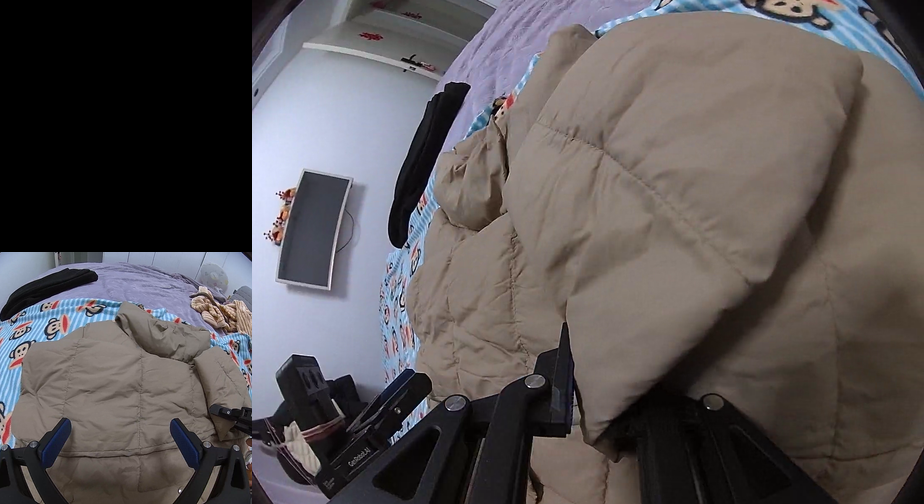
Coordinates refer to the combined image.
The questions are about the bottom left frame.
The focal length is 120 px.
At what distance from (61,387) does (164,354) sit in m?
0.179

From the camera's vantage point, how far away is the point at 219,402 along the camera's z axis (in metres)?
0.169

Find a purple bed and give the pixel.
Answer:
(138, 281)

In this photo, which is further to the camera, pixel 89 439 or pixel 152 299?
pixel 152 299

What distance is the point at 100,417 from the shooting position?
0.136 m

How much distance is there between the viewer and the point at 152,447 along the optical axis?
0.439 feet

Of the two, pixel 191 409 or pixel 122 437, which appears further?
pixel 191 409

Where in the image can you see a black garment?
(47, 285)

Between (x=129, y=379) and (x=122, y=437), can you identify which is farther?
(x=129, y=379)

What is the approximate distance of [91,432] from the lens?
0.124 meters

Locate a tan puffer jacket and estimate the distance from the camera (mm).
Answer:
[109, 378], 156 mm

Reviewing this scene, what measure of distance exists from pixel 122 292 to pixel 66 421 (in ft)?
1.530

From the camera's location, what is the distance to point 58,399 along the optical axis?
0.134 meters

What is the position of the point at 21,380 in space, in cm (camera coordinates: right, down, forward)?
(-16.2, 0.1, 13.4)

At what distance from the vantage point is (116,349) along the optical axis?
0.179 metres

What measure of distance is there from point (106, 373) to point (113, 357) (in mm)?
27

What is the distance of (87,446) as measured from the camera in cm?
11.7

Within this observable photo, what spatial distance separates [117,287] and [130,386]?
45.5 centimetres

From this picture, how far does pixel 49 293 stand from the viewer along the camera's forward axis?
1.048ft

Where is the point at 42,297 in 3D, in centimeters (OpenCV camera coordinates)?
(-32.7, -33.4, 31.3)
